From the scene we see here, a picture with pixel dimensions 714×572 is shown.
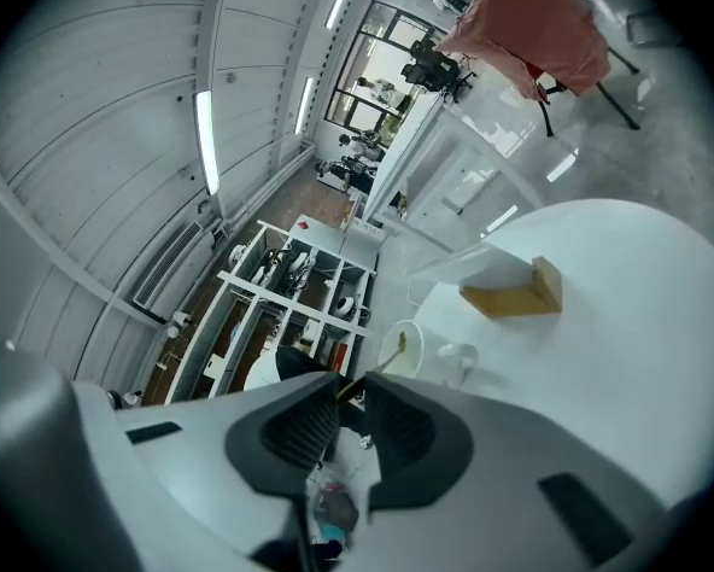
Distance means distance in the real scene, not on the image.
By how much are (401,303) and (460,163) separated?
1.45m

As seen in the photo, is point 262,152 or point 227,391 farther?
point 262,152

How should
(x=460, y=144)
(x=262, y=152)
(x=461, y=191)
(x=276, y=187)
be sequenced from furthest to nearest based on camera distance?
1. (x=276, y=187)
2. (x=262, y=152)
3. (x=461, y=191)
4. (x=460, y=144)

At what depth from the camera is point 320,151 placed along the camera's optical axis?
15.039 feet

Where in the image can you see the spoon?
(382, 361)

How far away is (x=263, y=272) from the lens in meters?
2.16

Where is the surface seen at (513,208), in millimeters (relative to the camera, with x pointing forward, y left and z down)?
(876, -968, -473)

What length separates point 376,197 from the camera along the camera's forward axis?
757 mm

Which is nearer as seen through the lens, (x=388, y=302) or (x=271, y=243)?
(x=388, y=302)

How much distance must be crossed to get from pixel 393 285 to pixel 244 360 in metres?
2.16

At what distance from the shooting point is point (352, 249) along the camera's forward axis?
2.94 metres

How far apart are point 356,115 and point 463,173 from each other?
526.5cm

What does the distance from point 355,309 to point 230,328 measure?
5.764 ft

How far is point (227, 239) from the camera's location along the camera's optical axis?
257.0 cm

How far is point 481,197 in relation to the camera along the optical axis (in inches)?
46.71

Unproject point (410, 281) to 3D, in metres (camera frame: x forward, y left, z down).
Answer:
(1.866, -0.562, -0.043)

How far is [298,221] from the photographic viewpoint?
8.920 ft

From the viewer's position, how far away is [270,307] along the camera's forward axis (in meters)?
2.41
